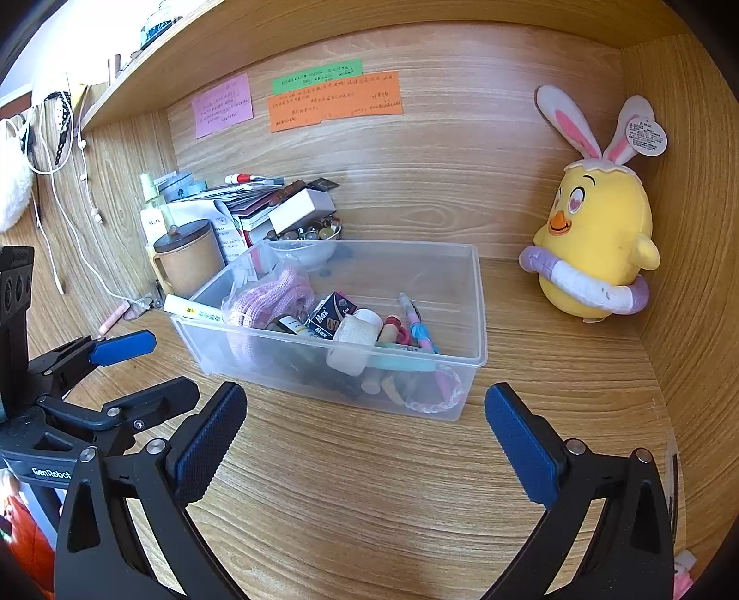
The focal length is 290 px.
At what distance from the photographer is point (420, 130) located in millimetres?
323

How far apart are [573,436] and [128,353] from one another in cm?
35.3

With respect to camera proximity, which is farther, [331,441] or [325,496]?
[331,441]

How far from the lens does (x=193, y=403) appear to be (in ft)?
0.406

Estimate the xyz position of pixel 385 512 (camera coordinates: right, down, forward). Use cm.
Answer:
(1.4, 13.3, 14.8)

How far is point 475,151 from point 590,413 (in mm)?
331

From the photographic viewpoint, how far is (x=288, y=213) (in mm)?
372

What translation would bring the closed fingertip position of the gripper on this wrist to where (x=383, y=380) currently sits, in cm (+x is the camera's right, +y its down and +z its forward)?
(1.2, 1.3, 5.6)

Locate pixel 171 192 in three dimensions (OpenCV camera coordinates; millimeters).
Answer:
(-348, -205, 399)

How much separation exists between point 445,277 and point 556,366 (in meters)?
0.150

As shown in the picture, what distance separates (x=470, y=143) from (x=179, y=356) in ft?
1.502

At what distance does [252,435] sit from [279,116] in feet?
1.423

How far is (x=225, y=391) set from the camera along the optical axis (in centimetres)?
9.7

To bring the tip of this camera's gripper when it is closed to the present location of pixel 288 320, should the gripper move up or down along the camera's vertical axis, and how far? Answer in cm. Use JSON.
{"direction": "up", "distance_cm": 2.4}

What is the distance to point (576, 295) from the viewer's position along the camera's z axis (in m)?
0.202

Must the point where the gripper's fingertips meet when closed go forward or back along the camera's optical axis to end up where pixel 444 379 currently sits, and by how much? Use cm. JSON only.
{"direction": "forward", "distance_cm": 4.0}

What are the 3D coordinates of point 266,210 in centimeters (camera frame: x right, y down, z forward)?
(-14.3, -13.9, 38.3)

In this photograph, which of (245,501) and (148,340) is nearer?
(245,501)

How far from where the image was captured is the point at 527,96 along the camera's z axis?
24.2 centimetres

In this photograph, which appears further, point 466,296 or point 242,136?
point 242,136

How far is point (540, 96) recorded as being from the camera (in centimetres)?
22.7

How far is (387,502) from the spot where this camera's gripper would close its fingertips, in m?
0.097

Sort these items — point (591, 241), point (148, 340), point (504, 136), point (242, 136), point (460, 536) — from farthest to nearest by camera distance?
point (242, 136)
point (504, 136)
point (591, 241)
point (148, 340)
point (460, 536)

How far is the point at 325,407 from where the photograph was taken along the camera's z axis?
0.740 feet

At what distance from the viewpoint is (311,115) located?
13.72 inches

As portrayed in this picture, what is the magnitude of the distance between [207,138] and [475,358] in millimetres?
561

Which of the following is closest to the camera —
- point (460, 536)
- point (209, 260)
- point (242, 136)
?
point (460, 536)
